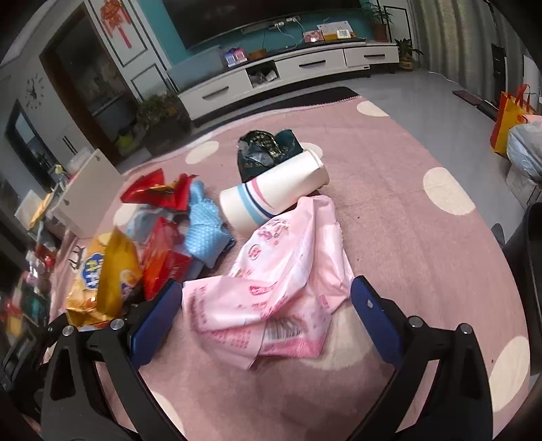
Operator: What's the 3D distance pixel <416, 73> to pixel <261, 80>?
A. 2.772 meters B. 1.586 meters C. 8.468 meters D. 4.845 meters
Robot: B.
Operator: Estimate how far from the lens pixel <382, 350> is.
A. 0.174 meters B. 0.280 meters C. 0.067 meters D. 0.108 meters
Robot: C.
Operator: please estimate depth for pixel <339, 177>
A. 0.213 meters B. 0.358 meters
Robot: A.
